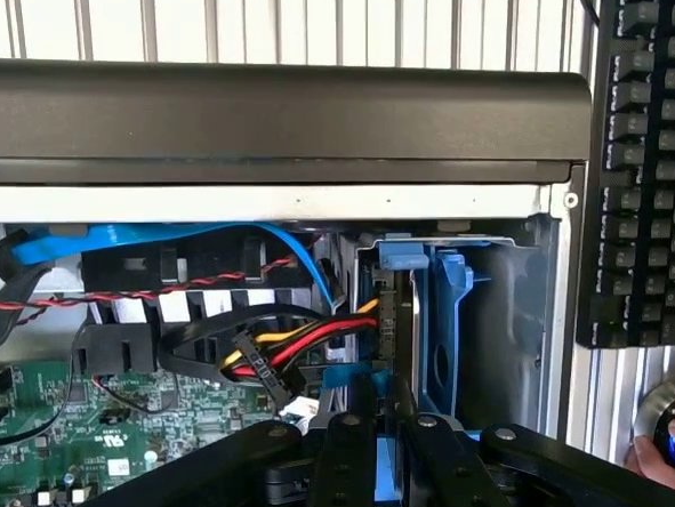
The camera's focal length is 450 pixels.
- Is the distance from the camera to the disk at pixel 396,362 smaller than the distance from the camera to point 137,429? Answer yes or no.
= yes
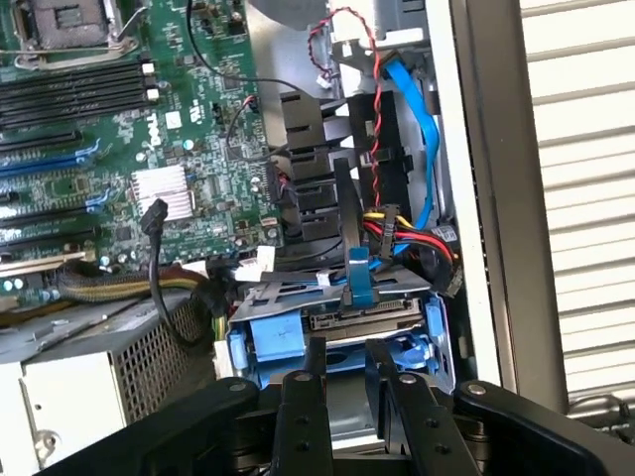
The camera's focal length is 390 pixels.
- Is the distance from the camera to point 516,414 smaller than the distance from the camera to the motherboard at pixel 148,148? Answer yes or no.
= yes
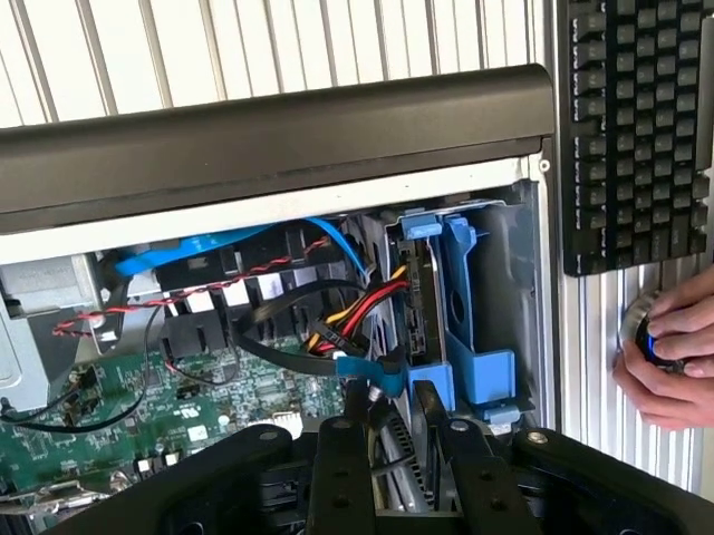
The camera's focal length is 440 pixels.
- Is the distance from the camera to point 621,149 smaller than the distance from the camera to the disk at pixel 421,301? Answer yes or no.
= no
